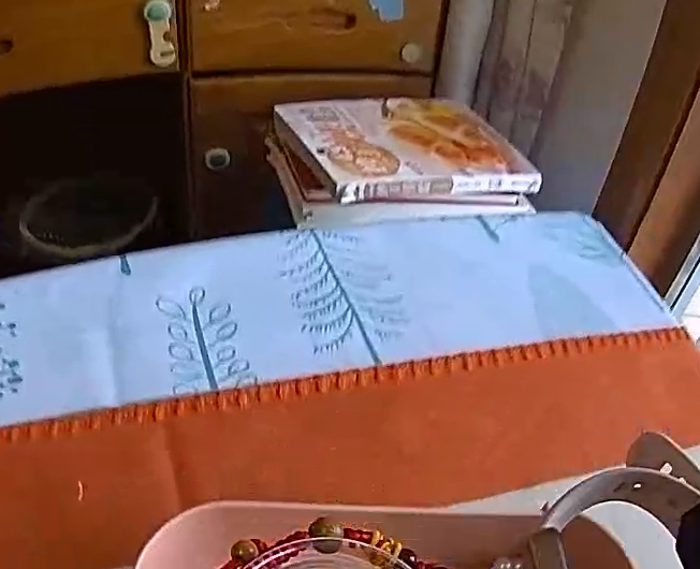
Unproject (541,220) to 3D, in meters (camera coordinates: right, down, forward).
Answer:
(0.134, -0.050, 0.449)

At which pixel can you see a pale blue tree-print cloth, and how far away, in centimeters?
(90,330), 31.3 centimeters

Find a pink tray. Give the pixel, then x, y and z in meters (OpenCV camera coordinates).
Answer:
(165, 566), at (-0.059, 0.091, 0.195)

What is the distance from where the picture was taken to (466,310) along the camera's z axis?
0.363 metres

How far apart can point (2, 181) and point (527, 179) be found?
866 mm

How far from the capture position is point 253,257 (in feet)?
1.216

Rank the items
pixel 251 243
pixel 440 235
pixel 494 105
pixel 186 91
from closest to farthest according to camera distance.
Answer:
pixel 251 243 → pixel 440 235 → pixel 186 91 → pixel 494 105

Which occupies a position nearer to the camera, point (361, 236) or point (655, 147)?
point (361, 236)

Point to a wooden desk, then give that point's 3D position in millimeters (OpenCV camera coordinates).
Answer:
(26, 40), at (-358, -320, 696)

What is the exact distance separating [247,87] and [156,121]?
0.178 metres

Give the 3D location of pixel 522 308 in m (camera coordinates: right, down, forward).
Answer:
(0.099, 0.010, 0.372)

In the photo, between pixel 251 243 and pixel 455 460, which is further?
pixel 251 243

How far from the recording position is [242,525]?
20.8 cm

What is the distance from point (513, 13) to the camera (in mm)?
837

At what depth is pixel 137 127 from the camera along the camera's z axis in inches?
38.20

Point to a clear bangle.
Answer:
(337,550)

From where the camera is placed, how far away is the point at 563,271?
409 mm

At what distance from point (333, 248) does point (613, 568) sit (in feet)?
0.770

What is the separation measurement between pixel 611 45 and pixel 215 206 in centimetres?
59.7

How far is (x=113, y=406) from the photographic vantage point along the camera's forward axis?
278mm

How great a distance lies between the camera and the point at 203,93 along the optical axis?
82.5 centimetres
